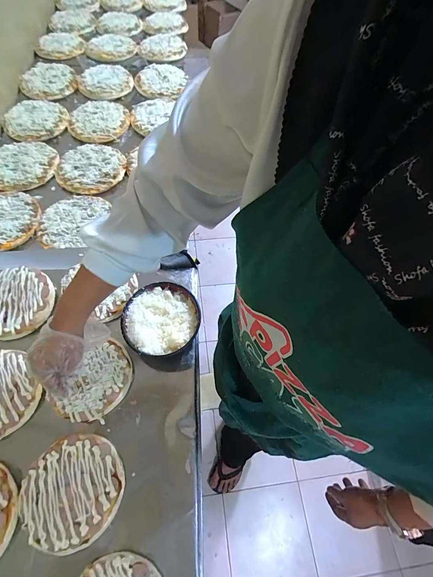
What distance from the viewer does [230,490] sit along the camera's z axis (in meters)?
1.13

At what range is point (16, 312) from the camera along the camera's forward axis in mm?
563

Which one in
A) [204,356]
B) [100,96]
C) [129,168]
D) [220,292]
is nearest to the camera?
[129,168]

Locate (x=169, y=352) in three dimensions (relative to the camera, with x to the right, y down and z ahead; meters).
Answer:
(-0.084, 0.114, 0.506)

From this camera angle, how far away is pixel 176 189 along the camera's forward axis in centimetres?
29.5

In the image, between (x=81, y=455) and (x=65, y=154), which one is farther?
(x=65, y=154)

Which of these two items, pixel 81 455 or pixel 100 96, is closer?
pixel 81 455

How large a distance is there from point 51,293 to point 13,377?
172mm

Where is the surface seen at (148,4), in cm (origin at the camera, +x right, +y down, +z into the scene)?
(-36.2, -152.7, 151.6)

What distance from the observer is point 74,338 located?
1.329 feet

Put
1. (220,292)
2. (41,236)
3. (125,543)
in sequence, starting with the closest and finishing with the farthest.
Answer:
(125,543)
(41,236)
(220,292)

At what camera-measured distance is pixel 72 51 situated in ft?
3.96

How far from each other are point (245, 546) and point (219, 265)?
1246mm

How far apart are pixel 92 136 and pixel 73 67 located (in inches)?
18.14

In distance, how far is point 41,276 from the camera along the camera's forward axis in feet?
1.95

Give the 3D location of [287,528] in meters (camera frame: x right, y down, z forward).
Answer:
(0.277, 0.930, 1.104)

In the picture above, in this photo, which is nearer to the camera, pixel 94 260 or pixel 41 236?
pixel 94 260

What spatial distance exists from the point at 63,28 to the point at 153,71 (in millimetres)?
575

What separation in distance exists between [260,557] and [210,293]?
1.10 metres

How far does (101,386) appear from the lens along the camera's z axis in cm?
50.4

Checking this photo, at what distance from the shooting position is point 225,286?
1.56 meters

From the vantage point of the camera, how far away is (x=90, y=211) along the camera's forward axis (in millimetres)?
787

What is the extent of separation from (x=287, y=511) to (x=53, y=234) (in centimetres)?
130.3
